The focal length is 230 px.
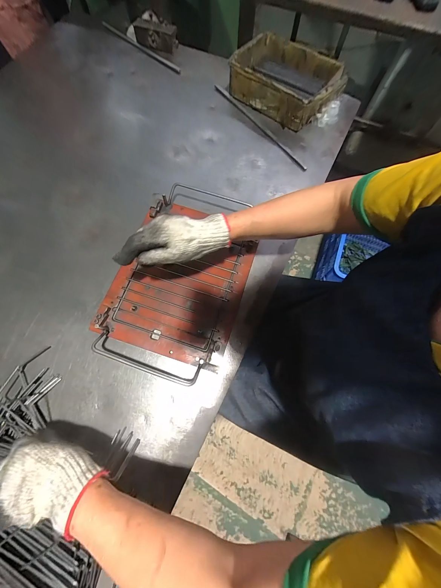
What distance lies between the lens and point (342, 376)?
259 mm

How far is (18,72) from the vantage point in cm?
78.6

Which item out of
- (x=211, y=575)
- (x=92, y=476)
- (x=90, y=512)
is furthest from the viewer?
(x=92, y=476)

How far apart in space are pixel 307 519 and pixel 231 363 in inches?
37.77

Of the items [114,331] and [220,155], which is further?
[220,155]

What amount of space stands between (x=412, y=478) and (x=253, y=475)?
101.3 centimetres

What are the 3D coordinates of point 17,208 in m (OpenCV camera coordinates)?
(-0.440, -0.186, 0.500)

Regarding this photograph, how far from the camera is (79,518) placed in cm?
24.7

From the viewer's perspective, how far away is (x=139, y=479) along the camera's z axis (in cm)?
35.6

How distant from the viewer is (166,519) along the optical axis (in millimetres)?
244

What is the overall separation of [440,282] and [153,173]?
572 millimetres

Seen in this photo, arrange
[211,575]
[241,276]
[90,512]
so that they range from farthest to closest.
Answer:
[241,276], [90,512], [211,575]

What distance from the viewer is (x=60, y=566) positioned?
0.302 metres

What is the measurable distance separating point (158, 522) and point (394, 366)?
0.283 m

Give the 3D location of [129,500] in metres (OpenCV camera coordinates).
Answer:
(-0.103, 0.233, 0.260)

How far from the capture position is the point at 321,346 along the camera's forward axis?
1.066ft

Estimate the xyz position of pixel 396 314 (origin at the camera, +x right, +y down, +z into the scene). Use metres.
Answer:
(0.177, 0.020, 0.231)

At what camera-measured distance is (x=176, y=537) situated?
22.7 centimetres

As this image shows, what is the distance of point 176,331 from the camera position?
1.373 ft

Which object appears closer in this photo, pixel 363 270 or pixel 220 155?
pixel 363 270

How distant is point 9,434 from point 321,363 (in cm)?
49.3

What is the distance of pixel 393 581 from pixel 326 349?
0.201m

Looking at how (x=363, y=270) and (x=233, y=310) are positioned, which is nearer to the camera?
(x=363, y=270)
